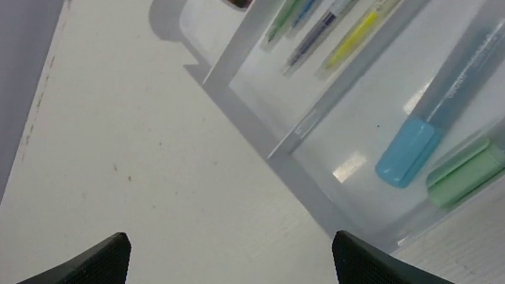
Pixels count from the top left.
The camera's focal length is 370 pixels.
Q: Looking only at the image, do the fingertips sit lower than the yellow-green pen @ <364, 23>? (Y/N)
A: Y.
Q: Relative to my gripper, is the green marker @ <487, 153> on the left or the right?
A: Right.
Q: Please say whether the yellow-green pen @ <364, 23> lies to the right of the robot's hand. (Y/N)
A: Y.
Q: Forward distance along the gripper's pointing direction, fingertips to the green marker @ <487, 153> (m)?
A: 0.061 m.
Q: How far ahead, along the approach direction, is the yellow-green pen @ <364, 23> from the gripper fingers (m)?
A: 0.150 m.
